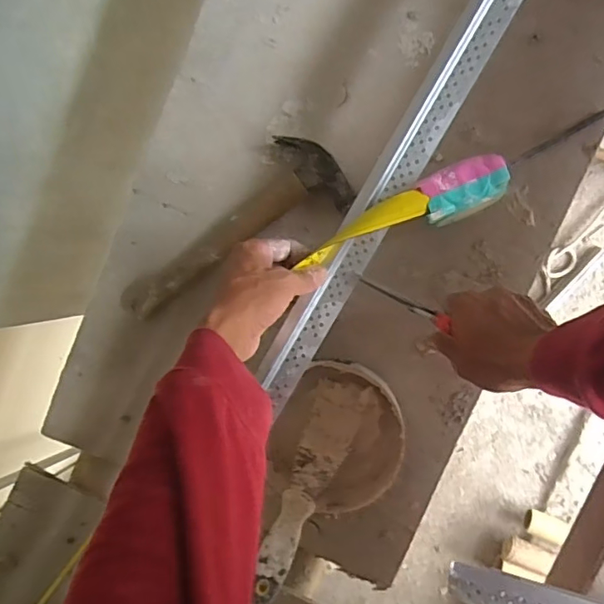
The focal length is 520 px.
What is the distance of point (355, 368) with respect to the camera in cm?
49.8

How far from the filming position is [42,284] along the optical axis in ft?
2.49

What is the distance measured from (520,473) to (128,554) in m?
1.81

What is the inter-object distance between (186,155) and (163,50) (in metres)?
0.35

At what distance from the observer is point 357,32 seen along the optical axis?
1.695 feet

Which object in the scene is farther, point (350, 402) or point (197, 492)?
point (350, 402)

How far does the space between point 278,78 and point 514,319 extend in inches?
13.14

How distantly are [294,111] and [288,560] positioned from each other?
0.44 metres

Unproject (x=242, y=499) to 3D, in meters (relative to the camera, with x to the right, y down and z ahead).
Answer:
(-0.035, 0.117, 0.307)

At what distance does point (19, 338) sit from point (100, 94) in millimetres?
556

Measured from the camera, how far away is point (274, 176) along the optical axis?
53.3cm

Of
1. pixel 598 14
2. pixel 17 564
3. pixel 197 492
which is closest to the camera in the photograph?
pixel 197 492

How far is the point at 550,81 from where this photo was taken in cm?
47.9

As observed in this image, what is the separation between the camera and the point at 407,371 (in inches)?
20.38

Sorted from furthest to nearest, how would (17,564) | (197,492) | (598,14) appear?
(17,564) → (598,14) → (197,492)

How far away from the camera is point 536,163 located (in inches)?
19.23

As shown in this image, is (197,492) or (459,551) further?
(459,551)

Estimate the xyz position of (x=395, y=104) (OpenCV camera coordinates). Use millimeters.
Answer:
(91, -193, 507)

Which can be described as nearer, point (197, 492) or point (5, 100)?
point (197, 492)

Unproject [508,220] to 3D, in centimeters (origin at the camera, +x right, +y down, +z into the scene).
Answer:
(19.7, -7.7, 49.6)

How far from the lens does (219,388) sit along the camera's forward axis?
33.0cm

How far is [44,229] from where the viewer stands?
2.305 feet

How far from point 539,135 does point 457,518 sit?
1.73 metres
